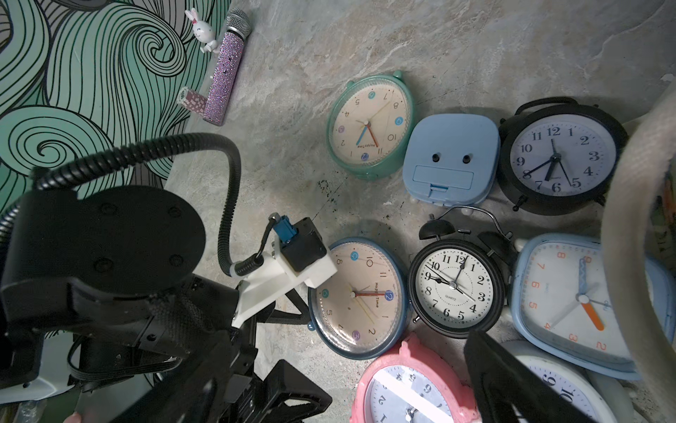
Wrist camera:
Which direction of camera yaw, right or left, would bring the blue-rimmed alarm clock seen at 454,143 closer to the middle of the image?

right

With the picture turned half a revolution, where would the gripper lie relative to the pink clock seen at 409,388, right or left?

right

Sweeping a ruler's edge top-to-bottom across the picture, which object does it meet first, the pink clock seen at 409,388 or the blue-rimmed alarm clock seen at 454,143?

the blue-rimmed alarm clock

